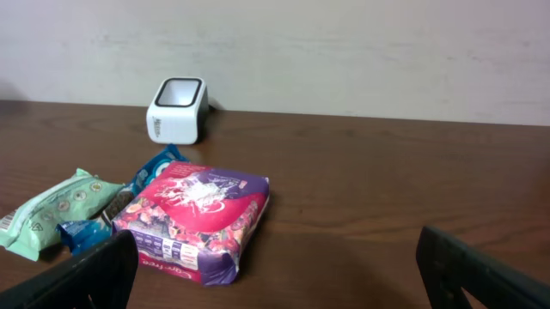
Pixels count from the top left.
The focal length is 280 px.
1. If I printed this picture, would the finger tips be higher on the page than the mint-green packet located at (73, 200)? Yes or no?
no
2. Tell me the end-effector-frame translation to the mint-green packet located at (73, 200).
left: 22.6 cm / down: 10.7 cm / forward: 18.8 cm
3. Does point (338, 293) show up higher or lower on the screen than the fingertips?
lower
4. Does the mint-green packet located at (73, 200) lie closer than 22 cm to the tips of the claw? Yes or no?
no
